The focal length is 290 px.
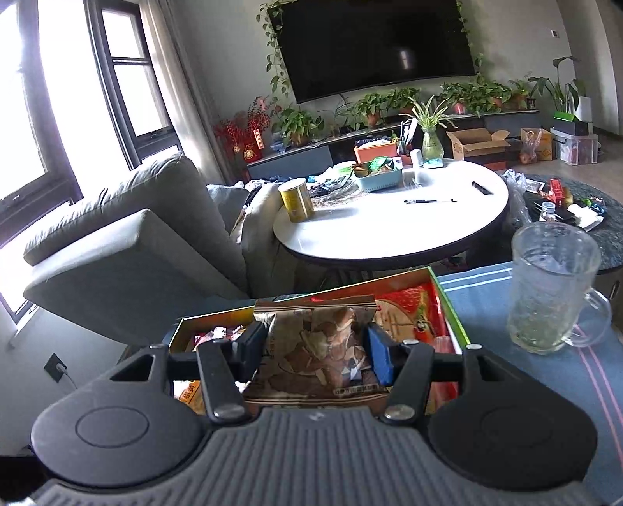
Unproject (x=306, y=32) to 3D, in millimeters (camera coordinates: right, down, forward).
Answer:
(-60, -1754, 1732)

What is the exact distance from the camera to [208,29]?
5.657 ft

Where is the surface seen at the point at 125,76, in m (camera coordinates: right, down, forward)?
(-1.297, -1.262, 1.376)

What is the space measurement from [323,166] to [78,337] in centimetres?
194.3

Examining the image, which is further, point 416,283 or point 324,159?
point 324,159

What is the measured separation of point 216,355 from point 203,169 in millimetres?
2193

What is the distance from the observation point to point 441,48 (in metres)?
1.711

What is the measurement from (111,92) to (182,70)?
71.2 cm

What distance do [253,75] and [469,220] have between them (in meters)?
2.117

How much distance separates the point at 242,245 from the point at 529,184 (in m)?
0.922

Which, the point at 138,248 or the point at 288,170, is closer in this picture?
the point at 138,248

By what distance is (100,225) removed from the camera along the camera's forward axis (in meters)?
0.444

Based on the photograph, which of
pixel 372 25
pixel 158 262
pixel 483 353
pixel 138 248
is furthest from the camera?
pixel 372 25

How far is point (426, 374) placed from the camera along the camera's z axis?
72mm

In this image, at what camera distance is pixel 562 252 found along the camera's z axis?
0.600ft

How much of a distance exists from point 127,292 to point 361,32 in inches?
90.96

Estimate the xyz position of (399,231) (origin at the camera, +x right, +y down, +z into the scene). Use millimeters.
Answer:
(197, -65, 646)

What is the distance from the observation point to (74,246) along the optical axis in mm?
422

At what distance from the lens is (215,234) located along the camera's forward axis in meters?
0.568

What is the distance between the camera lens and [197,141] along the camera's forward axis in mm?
1907

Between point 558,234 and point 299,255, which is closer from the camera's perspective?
point 558,234

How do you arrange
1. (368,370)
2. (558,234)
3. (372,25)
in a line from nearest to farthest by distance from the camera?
(368,370), (558,234), (372,25)

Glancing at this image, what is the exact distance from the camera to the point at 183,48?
166.8 cm
